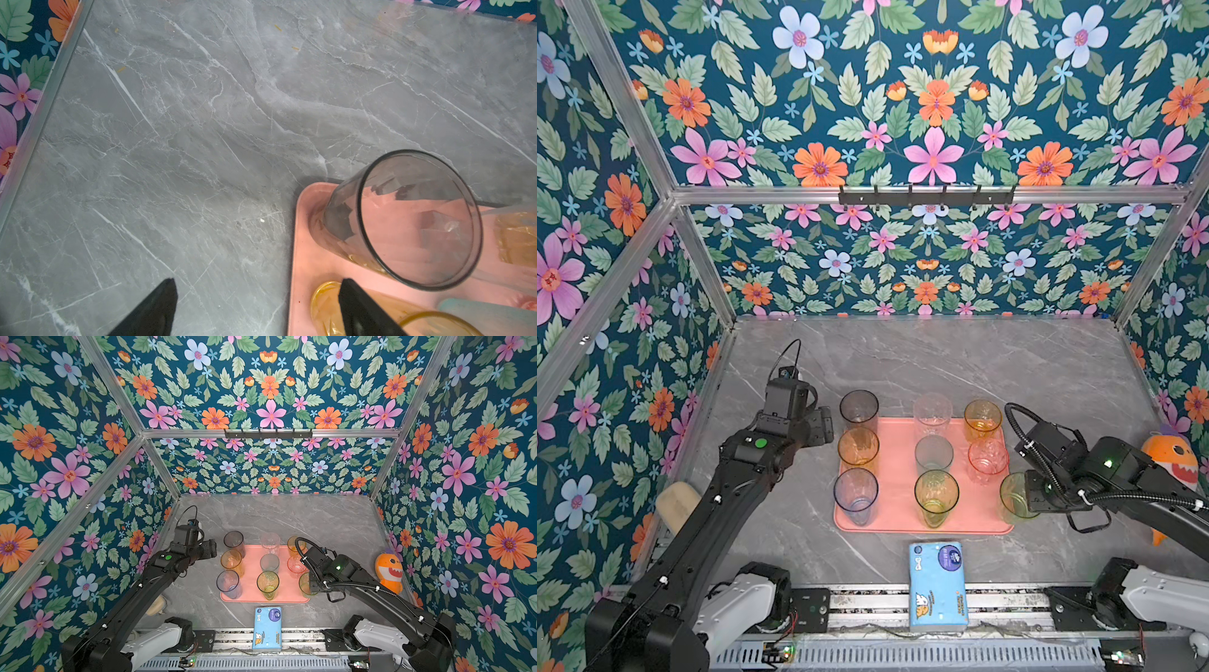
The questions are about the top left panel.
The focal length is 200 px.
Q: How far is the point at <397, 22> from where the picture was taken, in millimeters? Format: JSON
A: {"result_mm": 383}
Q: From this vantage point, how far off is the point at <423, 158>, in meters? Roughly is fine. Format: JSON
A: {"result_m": 0.14}
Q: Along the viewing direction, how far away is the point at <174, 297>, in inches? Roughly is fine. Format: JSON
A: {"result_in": 4}
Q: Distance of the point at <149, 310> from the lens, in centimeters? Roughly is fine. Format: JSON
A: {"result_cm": 7}
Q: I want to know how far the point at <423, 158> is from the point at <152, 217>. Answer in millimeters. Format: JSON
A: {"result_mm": 278}
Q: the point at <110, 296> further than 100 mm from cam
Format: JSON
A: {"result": true}
